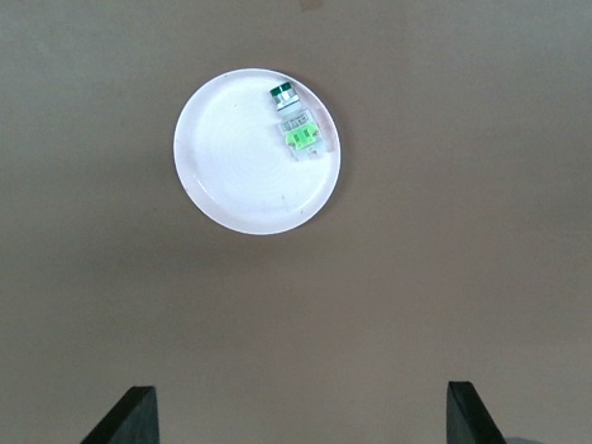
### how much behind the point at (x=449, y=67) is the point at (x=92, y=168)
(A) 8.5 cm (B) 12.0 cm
A

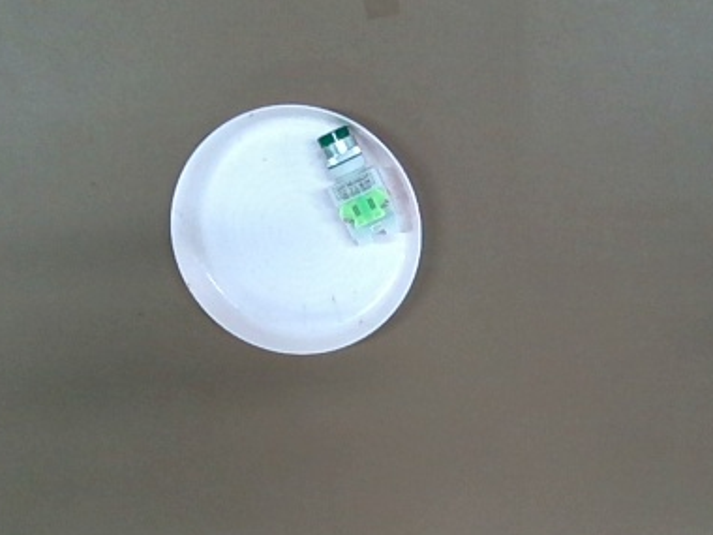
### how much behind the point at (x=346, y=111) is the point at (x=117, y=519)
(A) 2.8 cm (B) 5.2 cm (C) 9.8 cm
C

